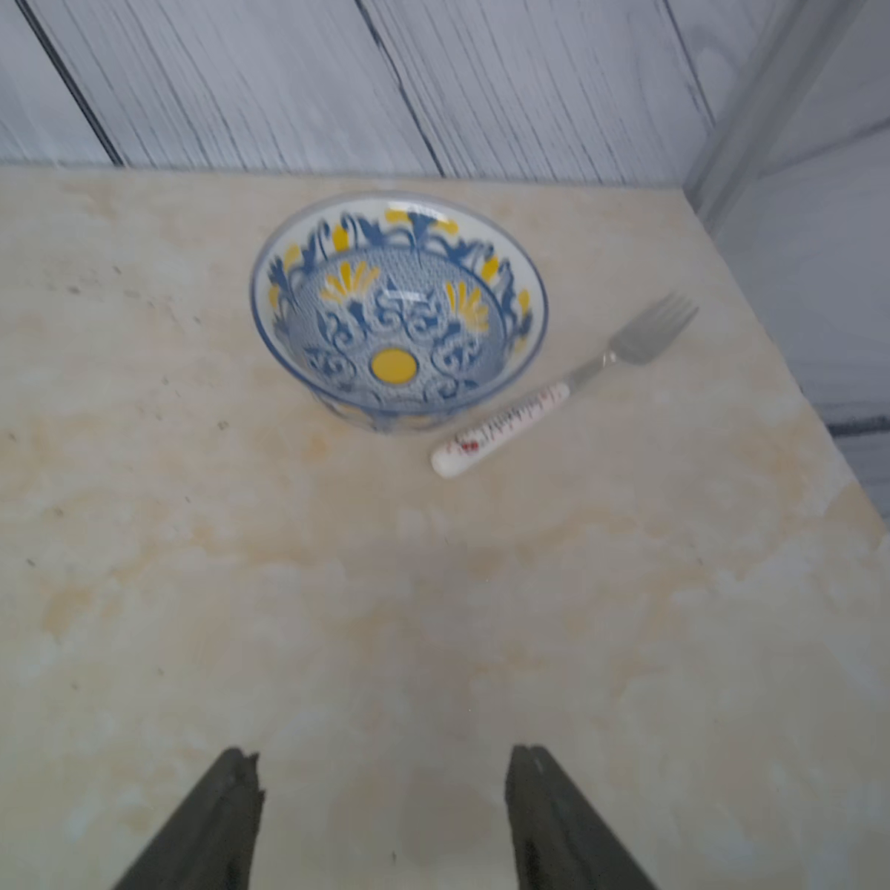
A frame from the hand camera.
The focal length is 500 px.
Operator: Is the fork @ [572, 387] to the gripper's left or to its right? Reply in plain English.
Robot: Horizontally, the fork @ [572, 387] is offset from the gripper to the right.
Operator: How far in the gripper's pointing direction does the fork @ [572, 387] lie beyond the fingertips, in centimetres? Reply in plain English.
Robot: The approach depth from the fingertips to the fork @ [572, 387] is about 17.4 cm.
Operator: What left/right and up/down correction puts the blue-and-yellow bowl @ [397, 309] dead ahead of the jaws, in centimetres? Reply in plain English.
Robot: Before approaching the blue-and-yellow bowl @ [397, 309], the arm must first move 0.3 cm right and 4.4 cm up.
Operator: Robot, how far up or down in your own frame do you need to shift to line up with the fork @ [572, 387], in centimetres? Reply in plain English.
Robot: To line the gripper up with the fork @ [572, 387] in its own frame, it must move 1.0 cm up.
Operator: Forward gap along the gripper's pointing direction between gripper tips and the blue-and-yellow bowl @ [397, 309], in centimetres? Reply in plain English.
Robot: The forward distance from the fingertips along the approach axis to the blue-and-yellow bowl @ [397, 309] is 17.8 cm.
